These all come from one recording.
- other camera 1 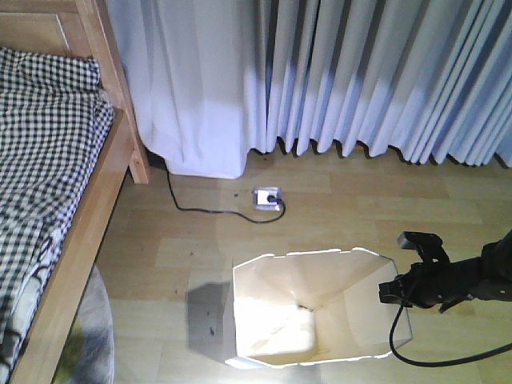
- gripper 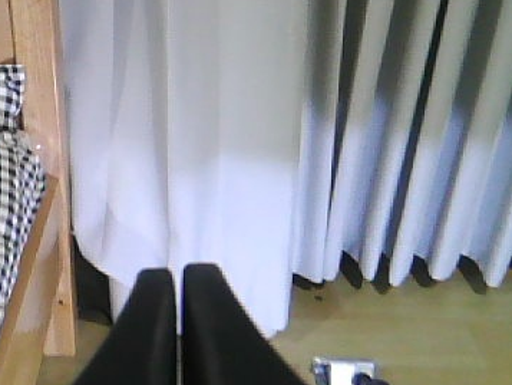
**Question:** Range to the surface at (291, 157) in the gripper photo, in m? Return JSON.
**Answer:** {"answer_m": 1.2}

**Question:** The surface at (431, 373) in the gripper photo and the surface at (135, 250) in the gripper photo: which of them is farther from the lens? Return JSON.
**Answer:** {"answer": "surface at (431, 373) in the gripper photo"}

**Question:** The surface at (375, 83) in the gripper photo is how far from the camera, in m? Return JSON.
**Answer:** {"answer_m": 1.3}

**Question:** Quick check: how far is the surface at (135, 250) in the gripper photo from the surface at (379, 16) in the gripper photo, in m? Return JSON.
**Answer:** {"answer_m": 0.6}

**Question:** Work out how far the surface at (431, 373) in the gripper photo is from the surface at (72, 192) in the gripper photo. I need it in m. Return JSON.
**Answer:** {"answer_m": 0.7}

